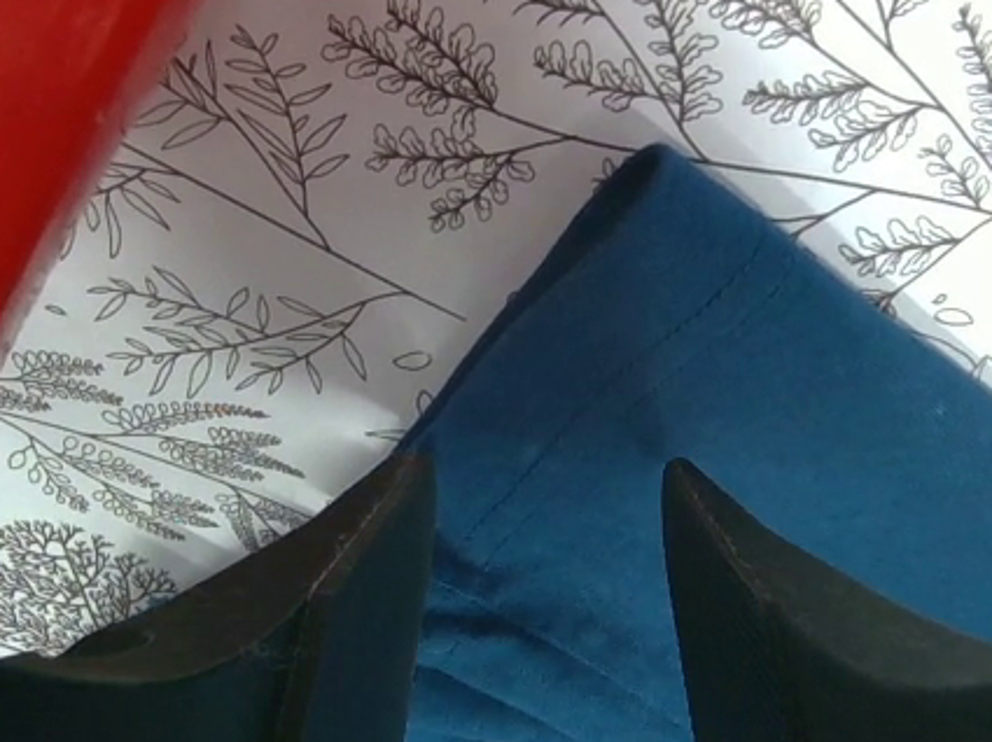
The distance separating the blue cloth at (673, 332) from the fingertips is 32 millimeters.
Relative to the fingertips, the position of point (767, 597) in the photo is lower.
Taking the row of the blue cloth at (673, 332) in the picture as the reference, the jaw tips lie below it.
